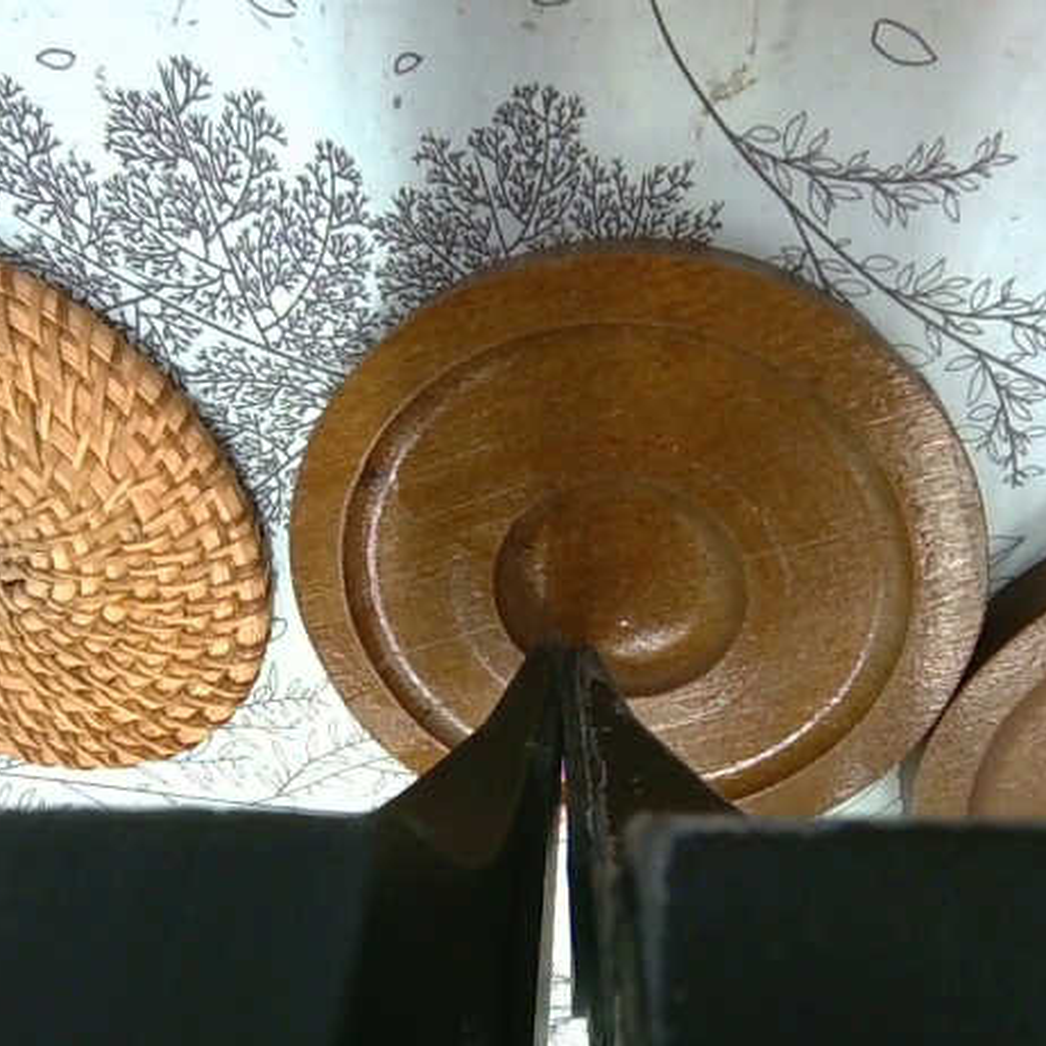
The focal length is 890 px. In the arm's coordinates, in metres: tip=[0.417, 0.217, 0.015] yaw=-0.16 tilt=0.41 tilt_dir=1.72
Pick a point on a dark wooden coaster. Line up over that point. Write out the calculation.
Dark wooden coaster: at (648, 453)
Where the gripper would land: (573, 632)
Error right in the picture ≈ 0.013 m
Error up in the picture ≈ 0.038 m
Picture right, in the arm's axes = (cos(yaw), sin(yaw)) = (cos(-0.16), sin(-0.16)) = (0.987, -0.159)
Picture up, in the arm's axes = (-sin(yaw), cos(yaw)) = (0.159, 0.987)
Move = error right · picture right + error up · picture up = 0.013 · (0.987, -0.159) + 0.038 · (0.159, 0.987) = (0.019, 0.035) m
New position = tip + move = (0.417, 0.217) + (0.019, 0.035) = (0.436, 0.252) m
Distance to move = √(0.019² + 0.035²) = 0.040 m
Already lined up (within 0.02 m)? 0.040 ≥ 0.02, so no
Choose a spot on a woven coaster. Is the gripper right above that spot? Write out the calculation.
Woven coaster: at (55, 578)
Where the gripper would land: (573, 632)
Error right in the picture ≈ -0.093 m
Error up in the picture ≈ 0.008 m
Picture right, in the arm's axes = (cos(yaw), sin(yaw)) = (cos(-0.16), sin(-0.16)) = (0.987, -0.159)
Picture up, in the arm's axes = (-sin(yaw), cos(yaw)) = (0.159, 0.987)
Move = error right · picture right + error up · picture up = -0.093 · (0.987, -0.159) + 0.008 · (0.159, 0.987) = (-0.091, 0.023) m
New position = tip + move = (0.417, 0.217) + (-0.091, 0.023) = (0.326, 0.240) m
Distance to move = √((-0.091)² + 0.023²) = 0.094 m
Lined up (within 0.02 m)? 0.094 ≥ 0.02, so no
